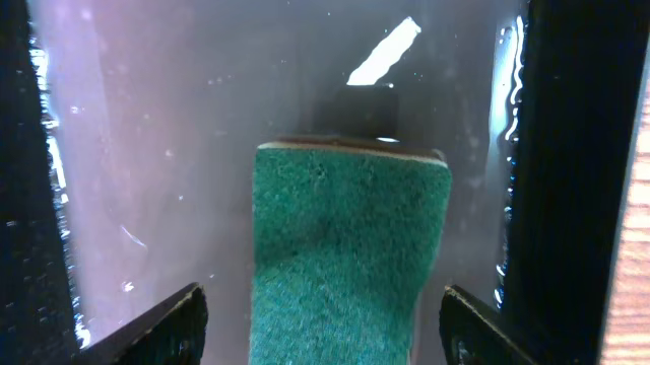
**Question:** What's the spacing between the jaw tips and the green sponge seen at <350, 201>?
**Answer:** 3.1 centimetres

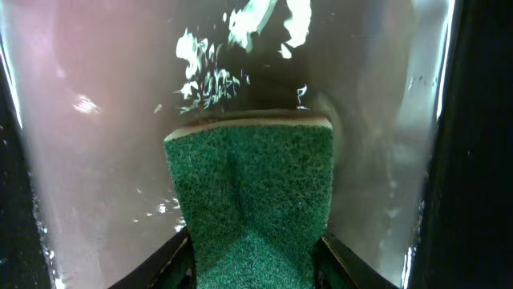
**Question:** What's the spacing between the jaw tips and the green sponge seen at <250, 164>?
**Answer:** 3.2 centimetres

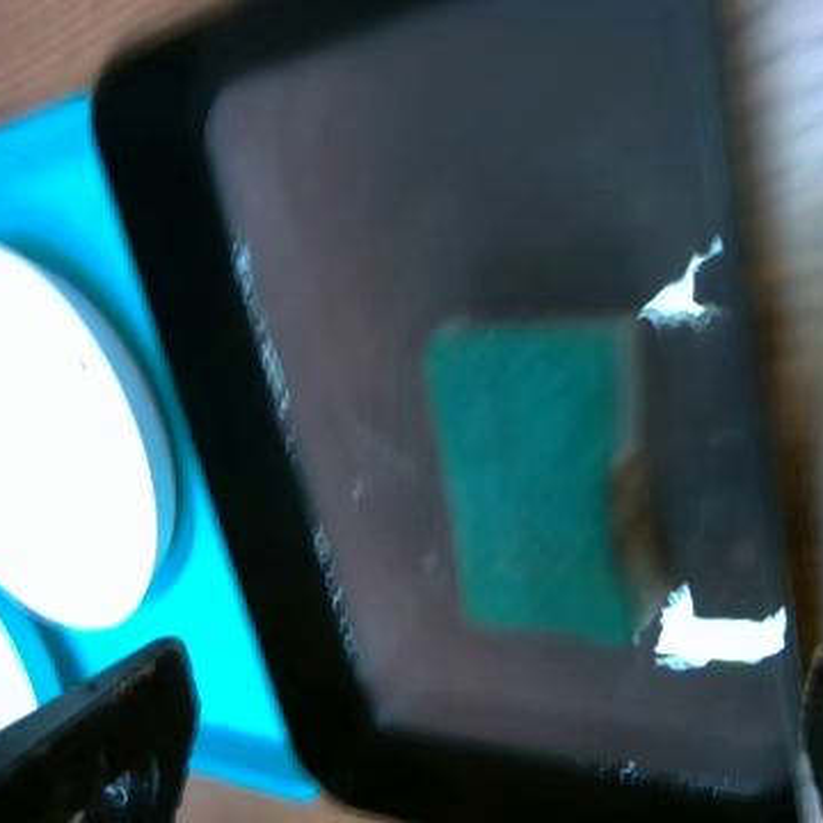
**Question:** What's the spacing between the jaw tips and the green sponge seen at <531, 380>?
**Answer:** 13.9 centimetres

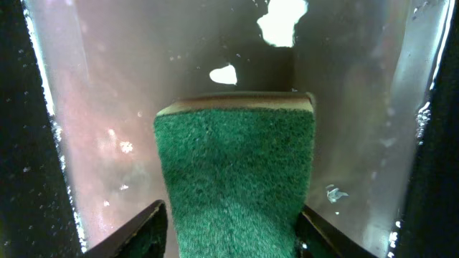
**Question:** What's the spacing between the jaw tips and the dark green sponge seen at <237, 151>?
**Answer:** 3.3 centimetres

